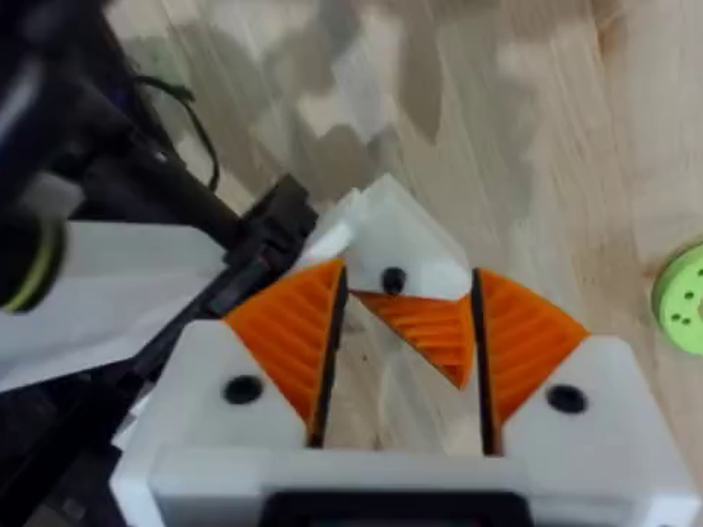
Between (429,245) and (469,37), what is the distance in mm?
188

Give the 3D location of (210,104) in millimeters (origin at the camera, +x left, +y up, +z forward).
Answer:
(95, 108, 369)

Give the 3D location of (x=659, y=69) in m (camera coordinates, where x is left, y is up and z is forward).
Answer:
(-0.194, 0.122, 0.322)

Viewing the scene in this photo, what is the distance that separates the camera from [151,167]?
0.205 meters

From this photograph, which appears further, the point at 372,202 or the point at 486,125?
the point at 486,125

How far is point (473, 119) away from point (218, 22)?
0.175 meters

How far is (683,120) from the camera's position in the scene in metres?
0.333

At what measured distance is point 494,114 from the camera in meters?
0.347

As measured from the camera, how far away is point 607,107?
336 millimetres

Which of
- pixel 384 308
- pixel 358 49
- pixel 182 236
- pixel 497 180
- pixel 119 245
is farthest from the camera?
pixel 497 180

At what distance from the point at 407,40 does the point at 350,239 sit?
0.635ft

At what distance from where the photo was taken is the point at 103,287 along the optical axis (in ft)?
0.502

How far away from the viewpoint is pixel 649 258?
37.7cm

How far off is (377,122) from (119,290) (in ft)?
0.787

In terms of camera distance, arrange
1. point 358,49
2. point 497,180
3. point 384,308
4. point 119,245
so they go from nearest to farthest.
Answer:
point 119,245 < point 384,308 < point 358,49 < point 497,180

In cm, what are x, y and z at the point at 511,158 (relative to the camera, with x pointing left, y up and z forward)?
(-11.0, 7.2, 35.8)

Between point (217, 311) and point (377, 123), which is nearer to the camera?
point (217, 311)

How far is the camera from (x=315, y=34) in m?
0.340

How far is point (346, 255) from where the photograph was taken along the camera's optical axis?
206 millimetres

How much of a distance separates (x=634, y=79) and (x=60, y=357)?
34.2cm

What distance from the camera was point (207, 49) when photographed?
353mm

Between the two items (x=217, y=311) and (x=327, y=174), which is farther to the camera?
(x=327, y=174)

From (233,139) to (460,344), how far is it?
0.231 m
